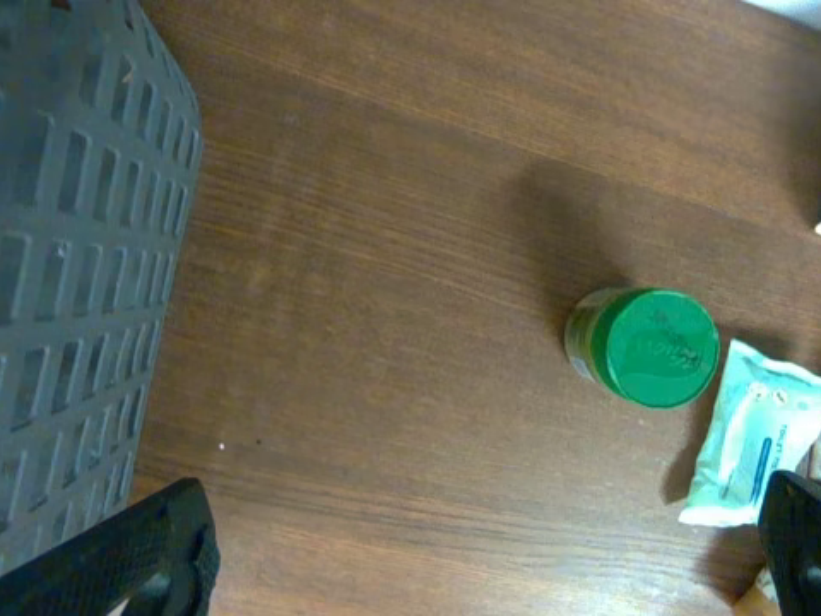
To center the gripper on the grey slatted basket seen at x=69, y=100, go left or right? left
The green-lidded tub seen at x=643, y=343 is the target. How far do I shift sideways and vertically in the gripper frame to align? right 8.2 centimeters, down 7.4 centimeters
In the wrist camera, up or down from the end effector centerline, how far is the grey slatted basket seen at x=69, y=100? up 5.5 centimeters
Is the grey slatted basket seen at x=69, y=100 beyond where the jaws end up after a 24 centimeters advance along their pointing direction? no
